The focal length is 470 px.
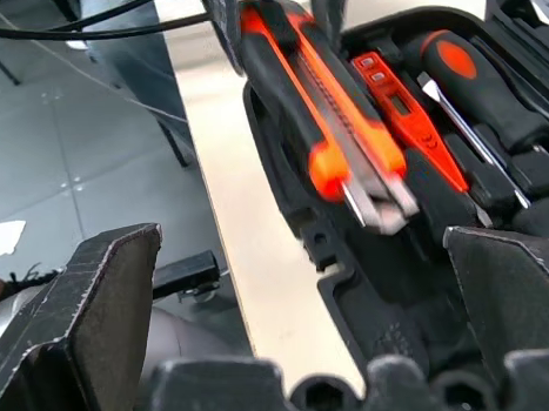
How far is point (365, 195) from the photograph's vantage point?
164mm

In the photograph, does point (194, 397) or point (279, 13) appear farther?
point (279, 13)

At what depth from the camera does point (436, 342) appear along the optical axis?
0.168 meters

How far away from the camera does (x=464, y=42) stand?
0.834ft

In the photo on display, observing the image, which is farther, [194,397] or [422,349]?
[422,349]

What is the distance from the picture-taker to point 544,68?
0.776 feet

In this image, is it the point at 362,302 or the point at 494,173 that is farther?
the point at 494,173

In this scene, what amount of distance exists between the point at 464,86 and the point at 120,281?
218 mm

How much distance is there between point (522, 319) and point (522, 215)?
0.451ft

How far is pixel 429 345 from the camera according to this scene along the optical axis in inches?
6.60

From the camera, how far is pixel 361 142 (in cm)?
17.4

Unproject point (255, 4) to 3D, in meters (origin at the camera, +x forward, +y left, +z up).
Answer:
(0.218, 0.009, 0.093)

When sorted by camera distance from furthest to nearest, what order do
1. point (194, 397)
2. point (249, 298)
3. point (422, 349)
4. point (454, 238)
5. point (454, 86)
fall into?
point (454, 86)
point (249, 298)
point (422, 349)
point (454, 238)
point (194, 397)

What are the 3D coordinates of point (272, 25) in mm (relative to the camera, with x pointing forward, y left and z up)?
(211, 1, 80)

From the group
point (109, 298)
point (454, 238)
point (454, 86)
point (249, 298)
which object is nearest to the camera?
point (109, 298)

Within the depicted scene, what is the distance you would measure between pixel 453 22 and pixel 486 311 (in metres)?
0.232

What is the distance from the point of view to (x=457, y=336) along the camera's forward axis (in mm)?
169

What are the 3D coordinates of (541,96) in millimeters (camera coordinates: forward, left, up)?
(229, -131, 53)

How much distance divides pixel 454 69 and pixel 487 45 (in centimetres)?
2.9

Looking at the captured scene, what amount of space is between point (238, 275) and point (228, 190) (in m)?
0.052

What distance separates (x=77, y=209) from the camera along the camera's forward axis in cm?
130.3

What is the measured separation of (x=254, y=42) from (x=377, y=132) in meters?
0.072

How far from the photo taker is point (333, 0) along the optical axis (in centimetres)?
21.8
